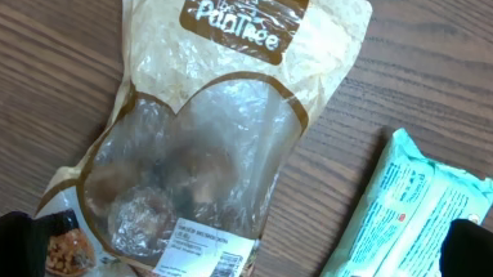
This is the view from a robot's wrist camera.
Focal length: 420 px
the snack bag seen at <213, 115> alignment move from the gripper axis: 0.015 meters to the left / 0.049 meters down.
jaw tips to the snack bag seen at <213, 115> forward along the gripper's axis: 0.143 meters.
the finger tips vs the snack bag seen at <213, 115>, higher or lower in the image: Lower.
